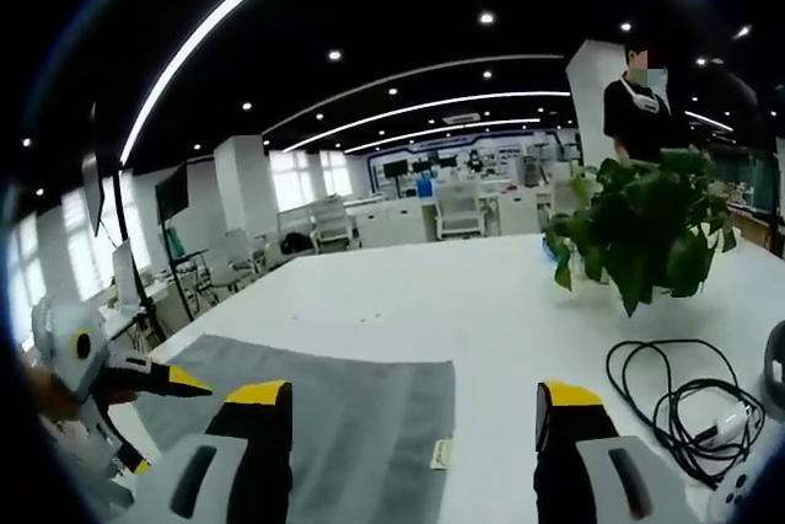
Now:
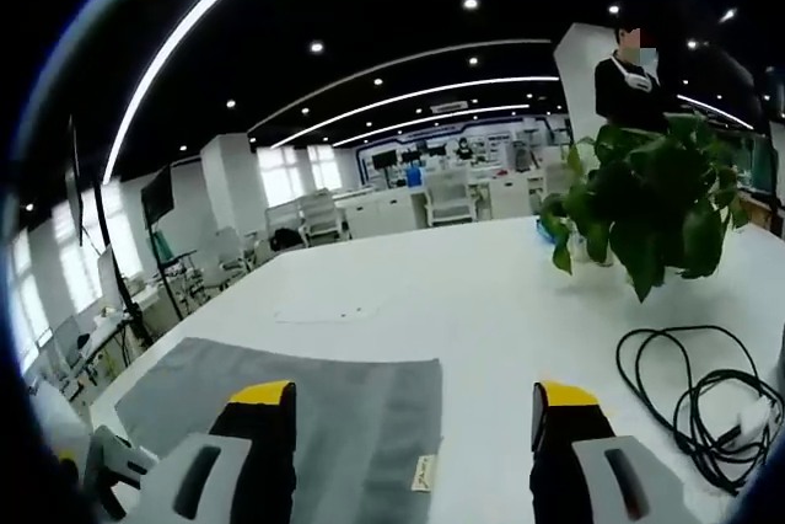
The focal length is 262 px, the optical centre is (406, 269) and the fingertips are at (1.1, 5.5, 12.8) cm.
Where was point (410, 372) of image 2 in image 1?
[427, 371]
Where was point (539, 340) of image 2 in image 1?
[540, 348]
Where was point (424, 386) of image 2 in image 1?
[439, 383]
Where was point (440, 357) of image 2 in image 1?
[453, 359]
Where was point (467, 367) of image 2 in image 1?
[476, 368]
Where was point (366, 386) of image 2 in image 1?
[387, 383]
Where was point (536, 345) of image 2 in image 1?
[536, 352]
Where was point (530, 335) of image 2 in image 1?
[531, 343]
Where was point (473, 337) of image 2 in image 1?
[481, 343]
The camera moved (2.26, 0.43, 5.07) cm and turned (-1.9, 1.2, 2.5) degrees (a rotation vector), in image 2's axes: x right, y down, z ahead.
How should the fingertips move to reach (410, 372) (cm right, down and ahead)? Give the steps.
Same point in image 1: (427, 371)
Lens distortion: too large to triangulate
Depth by eye ≈ 32.2 cm
Right of the camera ≈ 0.5 cm
Down from the camera ≈ 13.3 cm
Offset = (right, down, depth) - fingertips = (0.5, 13.3, 32.2) - (1.1, 5.5, 12.8) = (-0.6, 7.8, 19.4) cm
Would the fingertips close on that exact spot? no
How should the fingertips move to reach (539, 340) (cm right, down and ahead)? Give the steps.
Same point in image 1: (540, 348)
Lens distortion: too large to triangulate
Depth by eye ≈ 31.8 cm
Right of the camera ≈ 18.4 cm
Down from the camera ≈ 9.7 cm
Offset = (right, down, depth) - fingertips = (18.4, 9.7, 31.8) - (1.1, 5.5, 12.8) = (17.3, 4.2, 19.0) cm
Would the fingertips close on that exact spot? no
